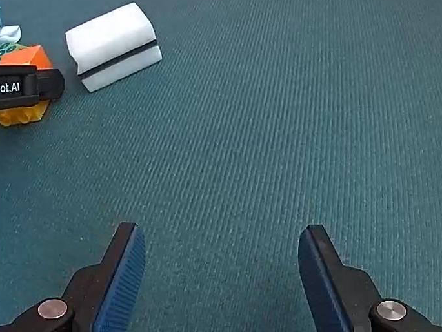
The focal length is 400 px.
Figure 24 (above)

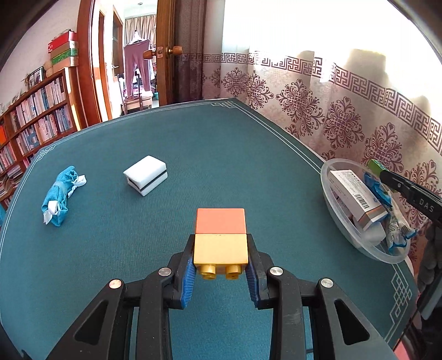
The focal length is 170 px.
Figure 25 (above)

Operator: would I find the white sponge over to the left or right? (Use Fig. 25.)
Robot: left
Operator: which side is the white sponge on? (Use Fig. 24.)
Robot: left
